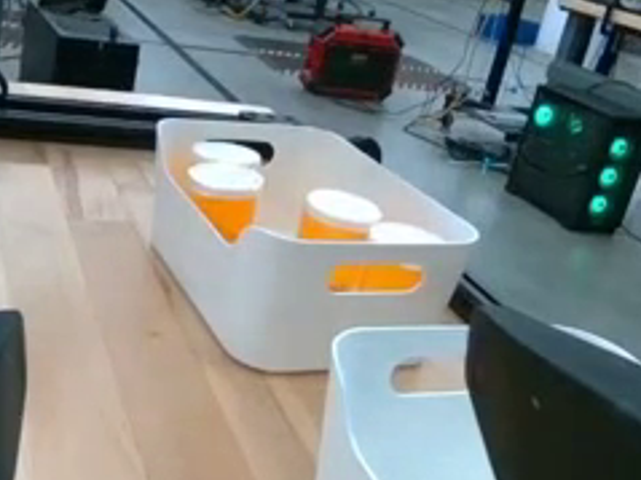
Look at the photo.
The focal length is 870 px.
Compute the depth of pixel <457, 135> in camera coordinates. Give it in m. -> That's 3.893 m.
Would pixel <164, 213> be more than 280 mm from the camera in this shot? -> yes
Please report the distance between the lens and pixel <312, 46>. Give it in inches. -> Close to 160.1 in.
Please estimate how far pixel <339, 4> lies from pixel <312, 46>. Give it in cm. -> roughly 75.8 cm
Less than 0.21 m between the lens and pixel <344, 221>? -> no
